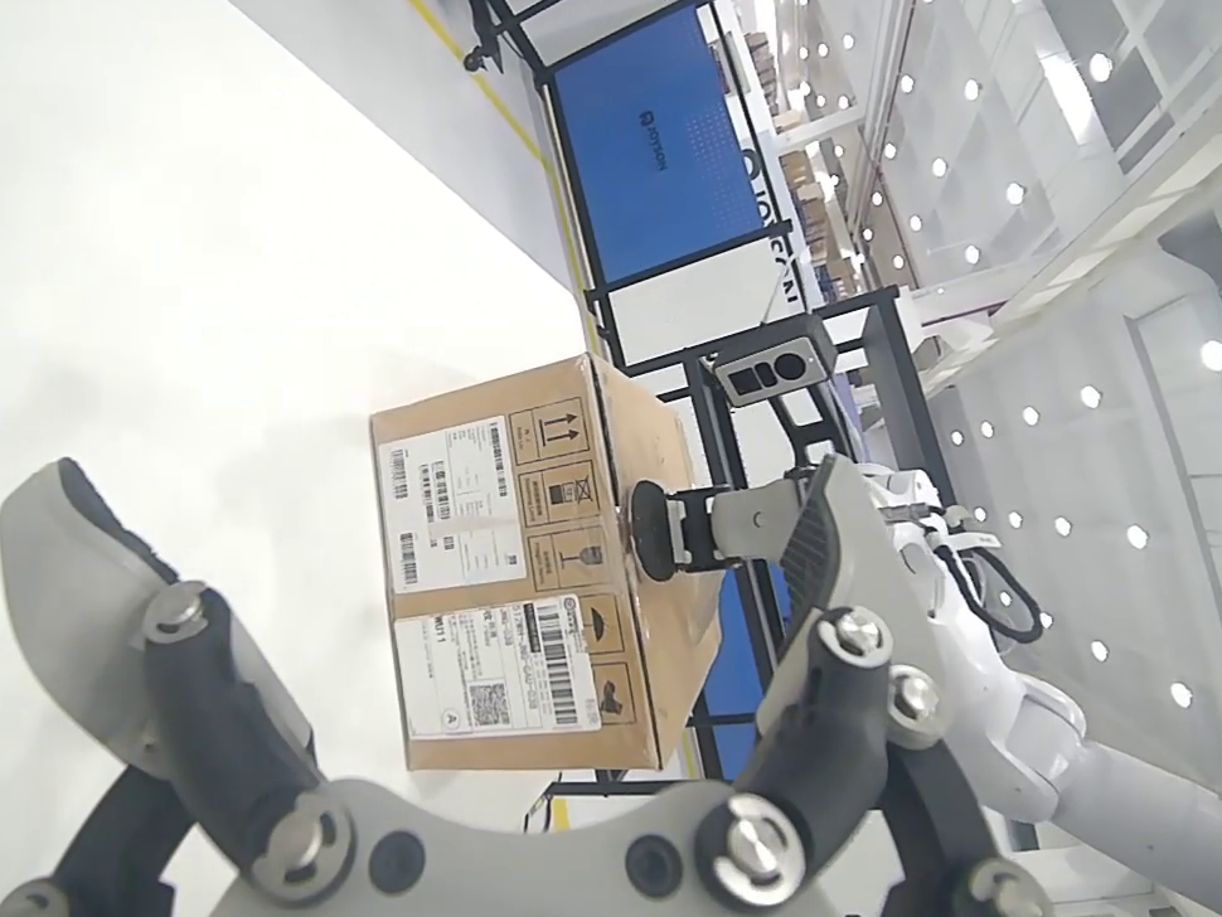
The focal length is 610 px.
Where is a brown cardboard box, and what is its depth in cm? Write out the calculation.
Pixel: (539, 650)
Endpoints: (532, 370), (570, 767)
Apparent size = √((570 − 532)² + (767 − 370)²) = 399 px
True size ≈ 23.0 cm
Depth = focal length × true size ÷ apparent size = 610 × 23.0 ÷ 399 = 35.2 cm
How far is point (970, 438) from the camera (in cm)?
607.1
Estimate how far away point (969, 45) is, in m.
4.242
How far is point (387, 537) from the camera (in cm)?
40.1
